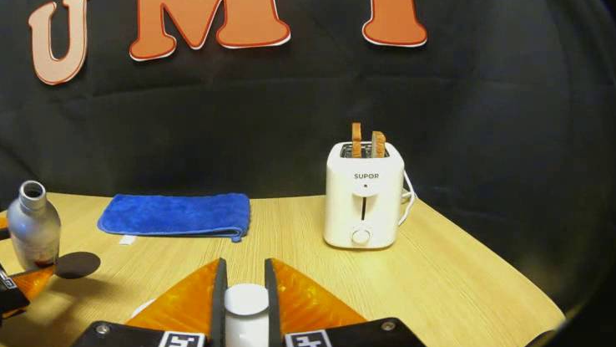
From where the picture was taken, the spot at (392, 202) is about 0.369 metres away.
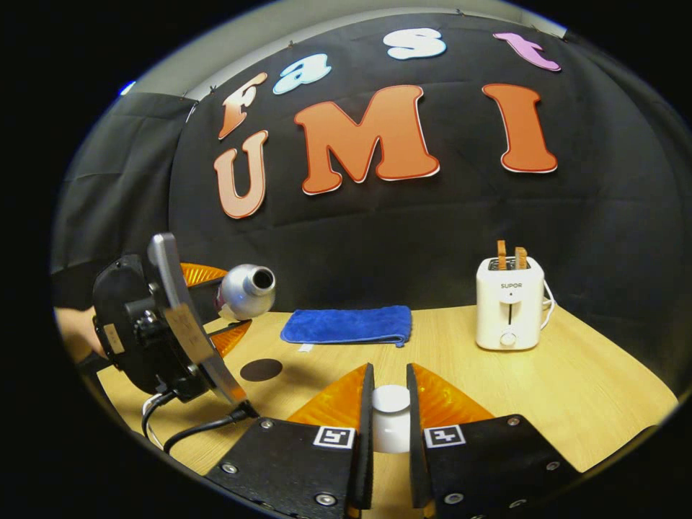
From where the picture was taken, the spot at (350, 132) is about 0.507 metres away.
